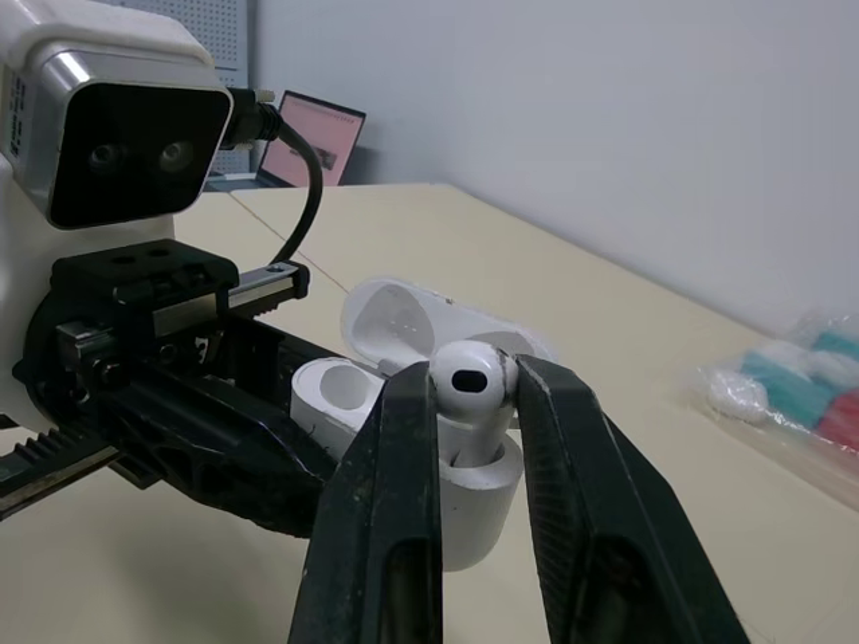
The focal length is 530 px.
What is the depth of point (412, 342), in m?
0.154
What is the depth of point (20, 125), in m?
0.106
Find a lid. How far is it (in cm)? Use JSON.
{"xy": [395, 321], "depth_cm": 15.6}
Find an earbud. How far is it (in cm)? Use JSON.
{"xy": [475, 376], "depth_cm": 9.5}
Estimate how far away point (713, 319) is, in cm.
63.7
